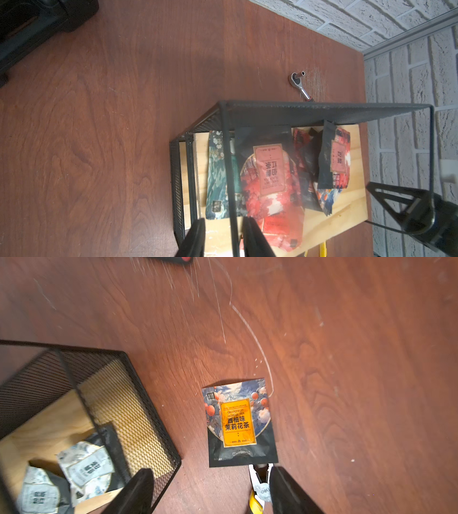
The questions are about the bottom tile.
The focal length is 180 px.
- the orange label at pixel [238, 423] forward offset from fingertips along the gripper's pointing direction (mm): 105
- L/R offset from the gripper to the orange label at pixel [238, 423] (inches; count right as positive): +1.0
